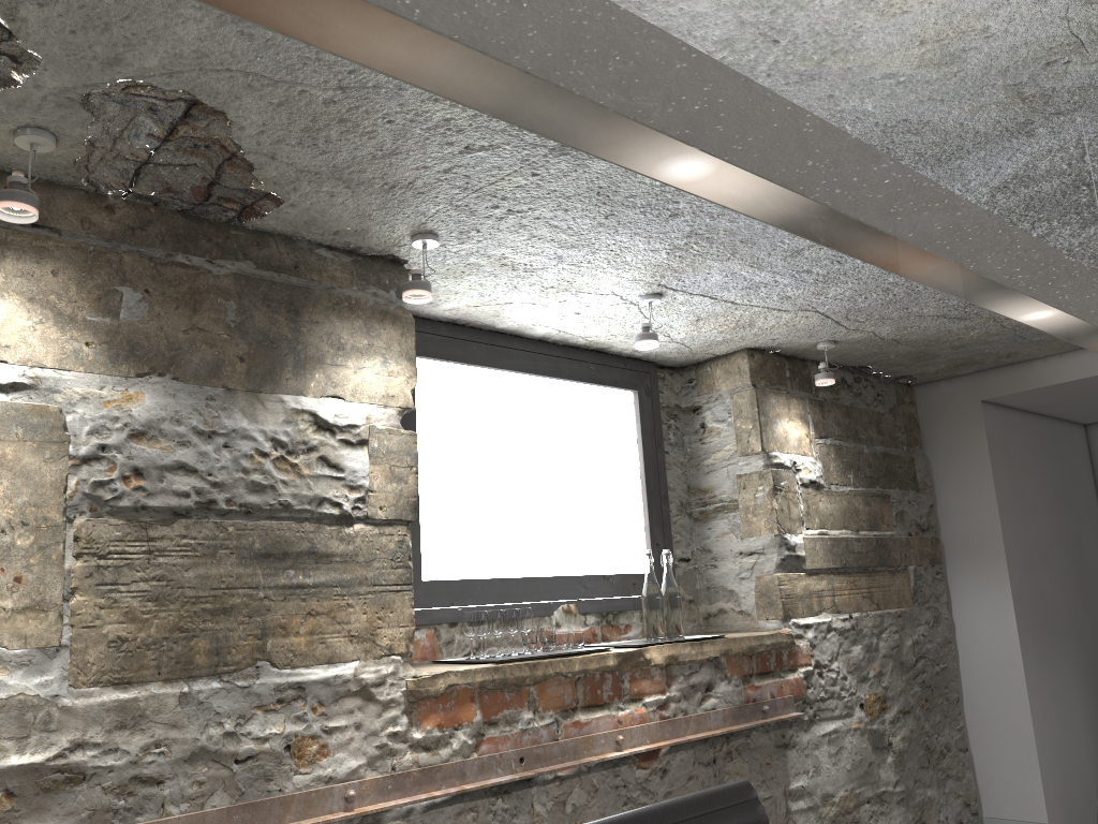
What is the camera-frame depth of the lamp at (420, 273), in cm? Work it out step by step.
Edges: (426, 230), (416, 305)
True size across the view ≈ 19.1 cm
Size in pixels = sqrt((426 - 416)^2 + (305 - 230)^2) = 76 px
Focal length ≈ 950 px
Depth = focal length * true size / size in pixels = 950 * 19.1 / 76 = 238.8 cm
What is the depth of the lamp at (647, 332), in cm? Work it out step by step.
Edges: (651, 292), (646, 351)
True size across the view ≈ 18.7 cm
Size in pixels = sqrt((651 - 646)^2 + (351 - 292)^2) = 59 px
Depth = focal length * true size / size in pixels = 950 * 18.7 / 59 = 301.1 cm
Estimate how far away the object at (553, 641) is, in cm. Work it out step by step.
Edges: (523, 643), (583, 643)
True size across the view ≈ 18.2 cm
Size in pixels = 583 - 523 = 60 px
Depth = focal length * true size / size in pixels = 950 * 18.2 / 60 = 288.2 cm
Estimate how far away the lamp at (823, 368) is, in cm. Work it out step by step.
Edges: (825, 340), (824, 387)
True size across the view ≈ 18.3 cm
Size in pixels = sqrt((825 - 824)^2 + (387 - 340)^2) = 47 px
Depth = focal length * true size / size in pixels = 950 * 18.3 / 47 = 369.9 cm
